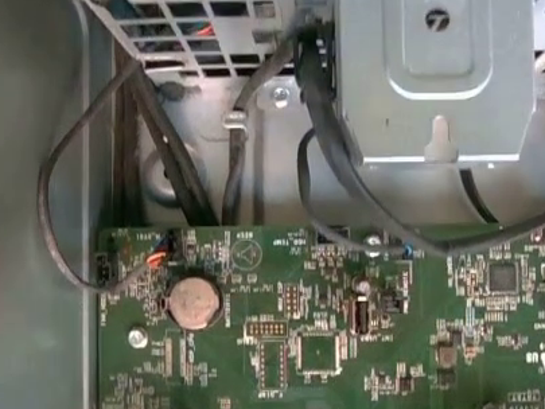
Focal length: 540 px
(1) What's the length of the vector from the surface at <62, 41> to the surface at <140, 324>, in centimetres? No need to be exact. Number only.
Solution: 11
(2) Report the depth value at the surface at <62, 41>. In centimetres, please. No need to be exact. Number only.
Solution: 20
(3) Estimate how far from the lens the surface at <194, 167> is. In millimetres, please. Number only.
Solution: 230
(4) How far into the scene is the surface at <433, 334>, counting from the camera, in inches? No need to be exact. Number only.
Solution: 8
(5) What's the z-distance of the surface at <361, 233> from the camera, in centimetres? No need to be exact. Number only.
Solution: 21
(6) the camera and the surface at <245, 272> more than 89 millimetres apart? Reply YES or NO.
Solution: YES
